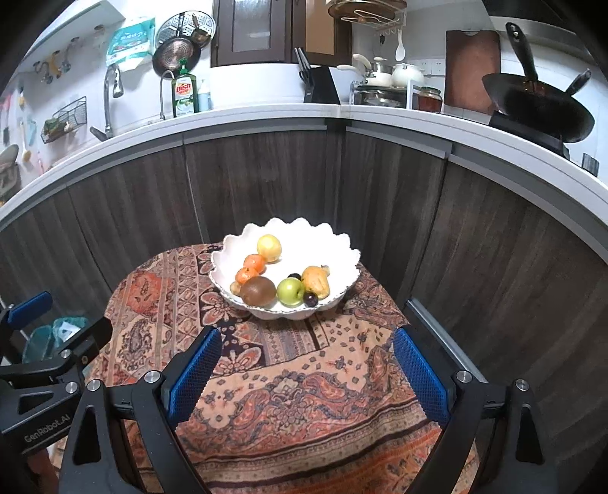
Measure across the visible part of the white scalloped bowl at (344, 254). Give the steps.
Real size ≈ 27.3 cm
Edges: (212, 269), (357, 269)
Size in pixels = 357 - 212 = 145 px
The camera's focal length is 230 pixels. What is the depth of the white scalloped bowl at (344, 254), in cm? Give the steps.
Distance from the camera = focal length · real size / size in pixels = 230 · 27.3 / 145 = 43.3 cm
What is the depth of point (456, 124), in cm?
26.0
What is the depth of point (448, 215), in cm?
35.8
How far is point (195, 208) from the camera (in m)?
0.601
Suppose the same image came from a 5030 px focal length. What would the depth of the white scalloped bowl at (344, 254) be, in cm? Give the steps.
Distance from the camera = focal length · real size / size in pixels = 5030 · 27.3 / 145 = 947.0 cm
